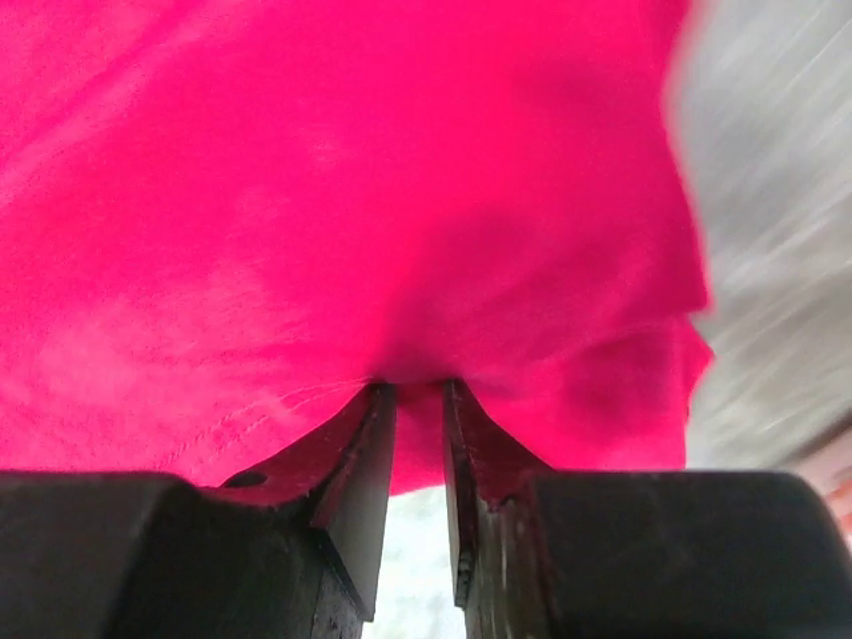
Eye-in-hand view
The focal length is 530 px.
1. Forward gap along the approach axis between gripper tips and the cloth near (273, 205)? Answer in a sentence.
Counting only the direction the gripper points, the cloth near (273, 205) is ahead of the jaw tips by 1.3 centimetres.
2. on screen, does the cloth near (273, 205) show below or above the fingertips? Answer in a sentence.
The cloth near (273, 205) appears above the fingertips in the picture.
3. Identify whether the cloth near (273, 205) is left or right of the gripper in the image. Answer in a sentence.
Aligning the TCP with the cloth near (273, 205) requires a shift to the left.
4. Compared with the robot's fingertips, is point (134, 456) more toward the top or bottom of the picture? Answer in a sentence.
Point (134, 456) is closer to the bottom edge than the robot's fingertips.
